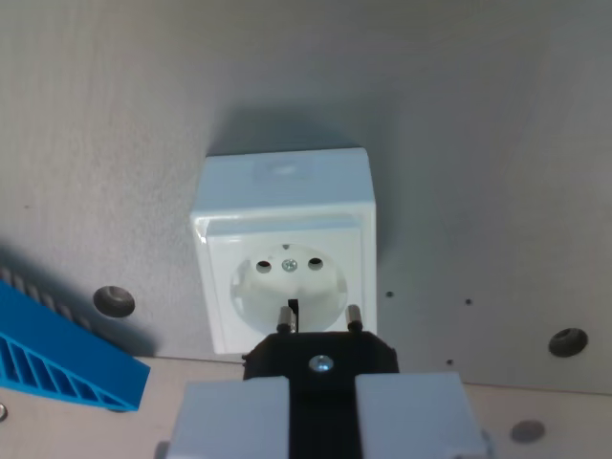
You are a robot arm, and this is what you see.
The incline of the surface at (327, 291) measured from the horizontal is 53 deg.
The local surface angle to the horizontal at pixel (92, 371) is 84 deg.
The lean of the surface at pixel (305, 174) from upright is 1 deg.
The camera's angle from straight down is 31 deg.
